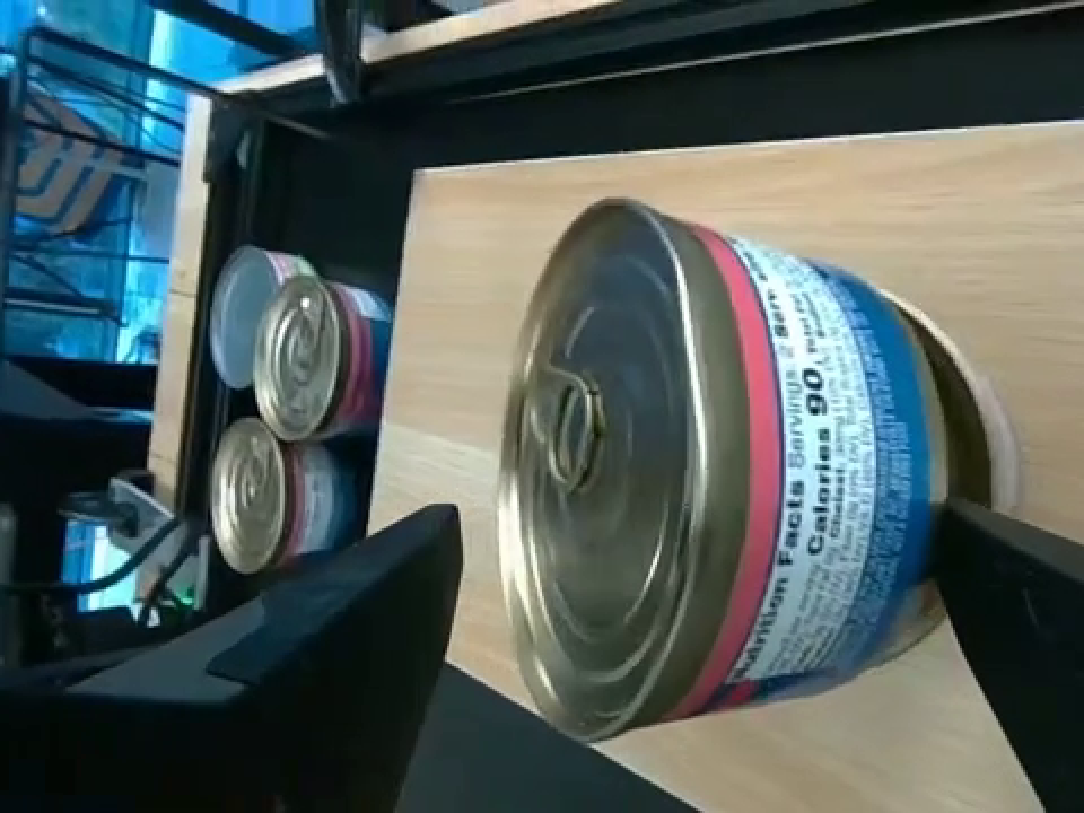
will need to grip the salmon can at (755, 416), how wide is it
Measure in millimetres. 78 mm
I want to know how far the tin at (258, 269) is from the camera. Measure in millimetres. 428 mm.
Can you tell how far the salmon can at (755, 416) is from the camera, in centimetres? About 9.8 cm from the camera.
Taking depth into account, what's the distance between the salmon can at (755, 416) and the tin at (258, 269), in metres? My estimate is 0.414 m.
